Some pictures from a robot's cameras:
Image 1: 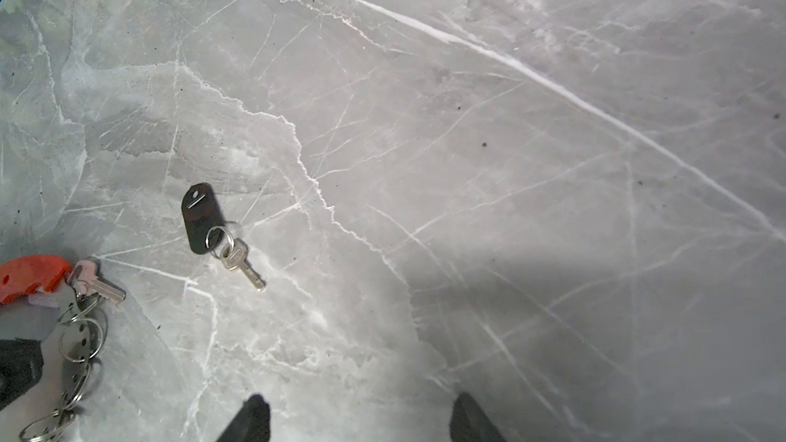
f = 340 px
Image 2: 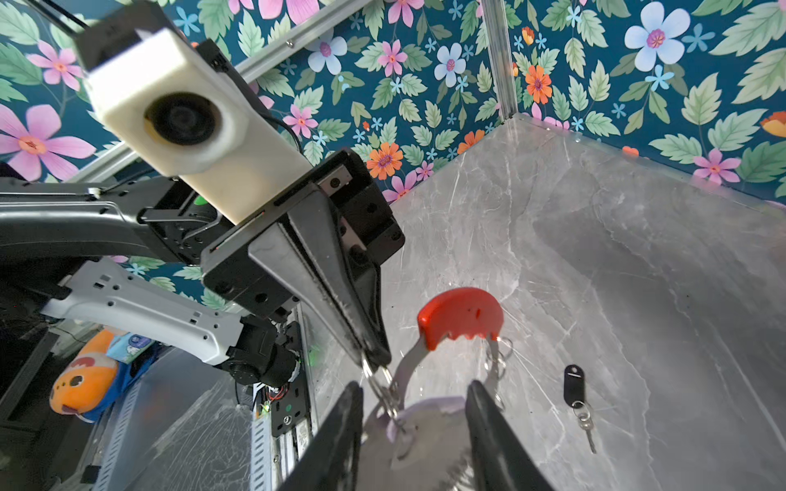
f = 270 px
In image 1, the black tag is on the left.
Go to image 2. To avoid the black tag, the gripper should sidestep left.
